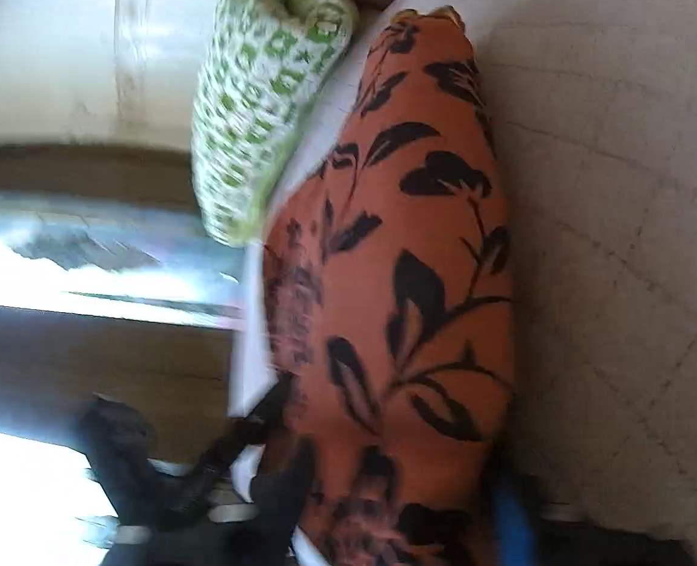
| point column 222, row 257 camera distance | 117.5 centimetres. |
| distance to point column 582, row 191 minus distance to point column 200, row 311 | -98.5 centimetres. |
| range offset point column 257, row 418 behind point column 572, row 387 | 10.2 centimetres. |
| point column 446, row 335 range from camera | 10.0 centimetres. |
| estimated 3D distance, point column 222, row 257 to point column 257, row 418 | 104.7 centimetres. |
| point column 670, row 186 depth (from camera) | 8.3 centimetres. |
